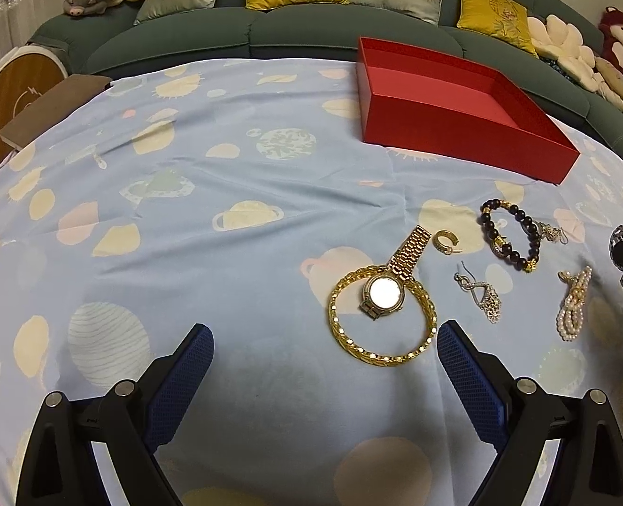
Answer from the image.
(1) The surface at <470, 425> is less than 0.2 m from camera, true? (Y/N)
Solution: Y
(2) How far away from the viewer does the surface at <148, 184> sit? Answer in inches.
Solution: 7.9 in
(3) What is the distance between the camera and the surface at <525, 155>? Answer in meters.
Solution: 0.216 m
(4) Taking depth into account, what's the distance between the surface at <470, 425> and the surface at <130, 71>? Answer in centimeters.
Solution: 121.5 cm
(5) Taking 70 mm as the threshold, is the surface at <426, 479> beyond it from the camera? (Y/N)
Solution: Y
